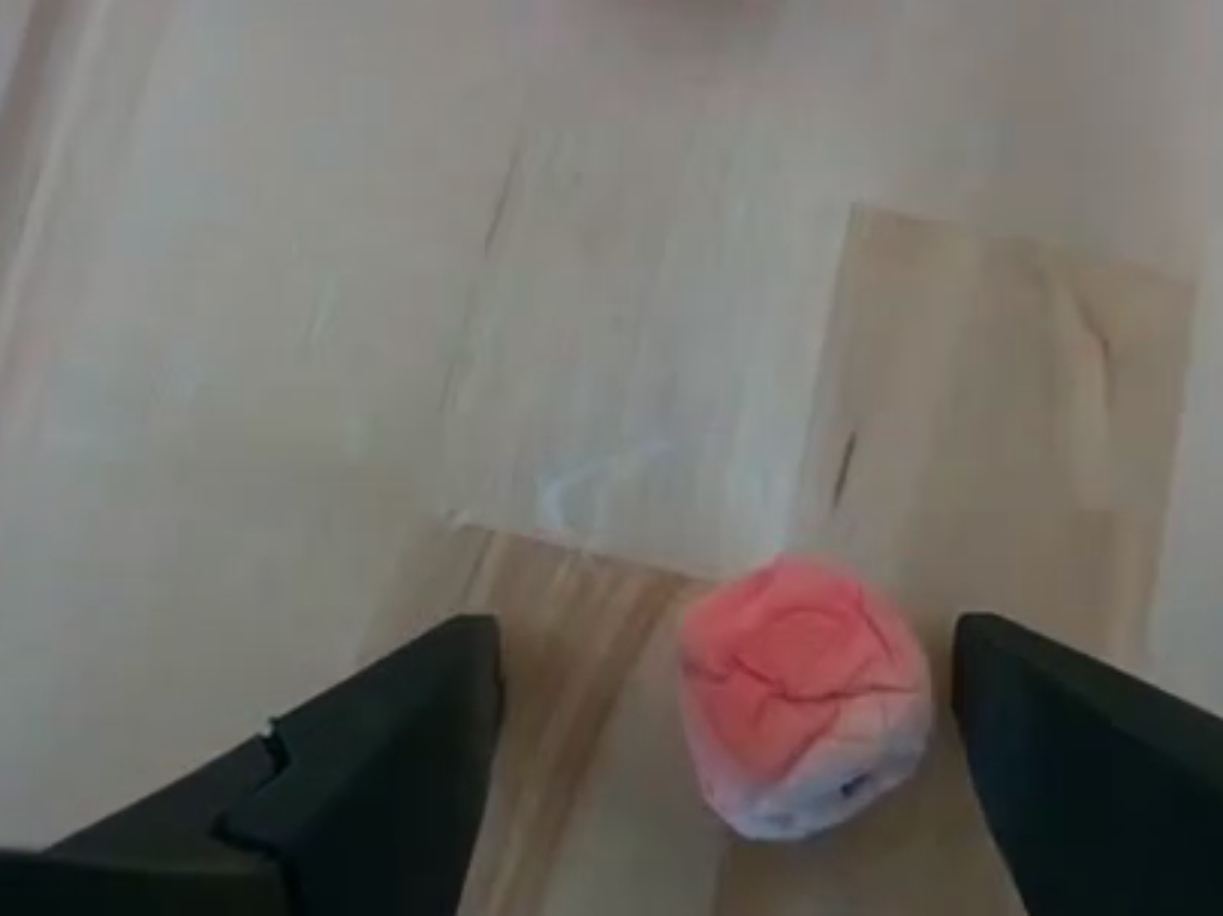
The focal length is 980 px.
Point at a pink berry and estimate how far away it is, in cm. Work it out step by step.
Location: (808, 697)
Edge pixels: (760, 567), (844, 818)
Size in the image = √((844 − 760)² + (818 − 567)²) = 265 px
Physical size ≈ 2.6 cm
Distance from the camera = focal length × physical size ÷ size in the image = 980 × 2.6 ÷ 265 = 9.6 cm
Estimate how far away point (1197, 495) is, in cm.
11.5
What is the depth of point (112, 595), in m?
0.109
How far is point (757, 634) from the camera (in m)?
0.094
